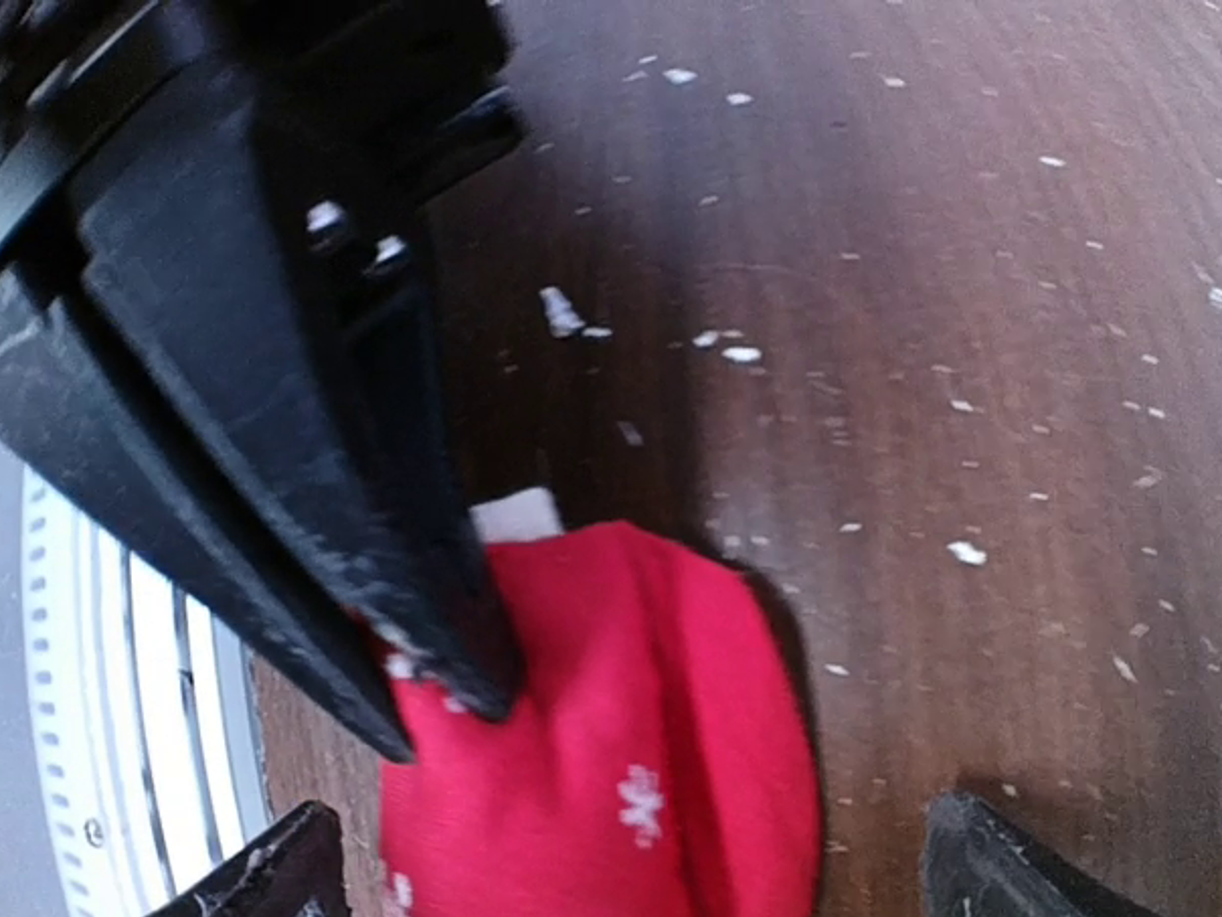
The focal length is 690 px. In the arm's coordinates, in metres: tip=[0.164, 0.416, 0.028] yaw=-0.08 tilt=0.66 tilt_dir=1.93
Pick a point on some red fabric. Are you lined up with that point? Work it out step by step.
Red fabric: pixel (624, 828)
Where the gripper would land if it went straight down: (637, 850)
Error right in the image ≈ 0.001 m
Error up in the image ≈ 0.007 m
Image right, in the arm's axes = (cos(yaw), sin(yaw)) = (cos(-0.08), sin(-0.08)) = (0.997, -0.080)
Image up, in the arm's axes = (-sin(yaw), cos(yaw)) = (0.080, 0.997)
Move = error right × image right + error up × image up = 0.001 × (0.997, -0.080) + 0.007 × (0.080, 0.997) = (0.002, 0.007) m
Goal = tip + move = (0.164, 0.416) + (0.002, 0.007) = (0.166, 0.423) m
Distance to move = √(0.002² + 0.007²) = 0.007 m
Lined up (within 0.02 m)? 0.007 < 0.02, so yes
